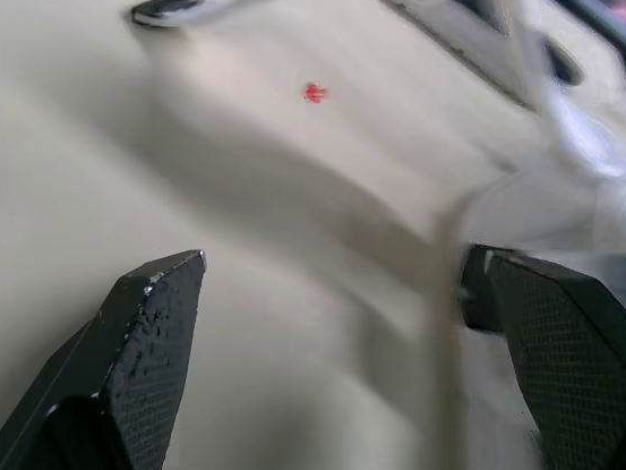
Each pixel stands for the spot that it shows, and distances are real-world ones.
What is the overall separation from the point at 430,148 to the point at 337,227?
0.278 feet

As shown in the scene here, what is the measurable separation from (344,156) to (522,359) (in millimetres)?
103

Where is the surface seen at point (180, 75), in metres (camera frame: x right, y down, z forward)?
(-0.046, -0.056, 0.153)

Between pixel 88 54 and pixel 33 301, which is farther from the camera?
pixel 88 54

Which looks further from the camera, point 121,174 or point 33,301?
point 121,174

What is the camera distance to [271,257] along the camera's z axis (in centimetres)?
12.4

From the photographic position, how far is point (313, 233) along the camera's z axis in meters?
0.14

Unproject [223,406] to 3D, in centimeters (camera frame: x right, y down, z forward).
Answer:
(-1.8, 3.5, 9.2)

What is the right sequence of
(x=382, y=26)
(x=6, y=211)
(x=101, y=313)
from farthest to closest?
1. (x=382, y=26)
2. (x=6, y=211)
3. (x=101, y=313)

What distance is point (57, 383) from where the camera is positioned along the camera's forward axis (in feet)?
0.19

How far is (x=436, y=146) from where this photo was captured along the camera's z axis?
0.684ft

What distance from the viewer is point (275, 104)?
16.9cm

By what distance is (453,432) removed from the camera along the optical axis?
0.384 ft

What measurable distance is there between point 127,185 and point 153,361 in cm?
6.1

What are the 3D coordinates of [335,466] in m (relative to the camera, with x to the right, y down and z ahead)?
(0.005, 0.051, 0.097)

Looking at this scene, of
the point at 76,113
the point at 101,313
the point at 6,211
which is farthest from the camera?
the point at 76,113

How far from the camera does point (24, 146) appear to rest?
10.8cm

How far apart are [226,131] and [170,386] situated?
0.302ft

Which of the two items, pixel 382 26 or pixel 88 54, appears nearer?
pixel 88 54

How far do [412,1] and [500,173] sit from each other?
141 millimetres

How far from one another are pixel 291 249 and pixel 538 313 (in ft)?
0.22

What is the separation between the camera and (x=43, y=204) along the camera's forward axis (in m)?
0.10

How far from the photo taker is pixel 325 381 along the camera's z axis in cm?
10.9
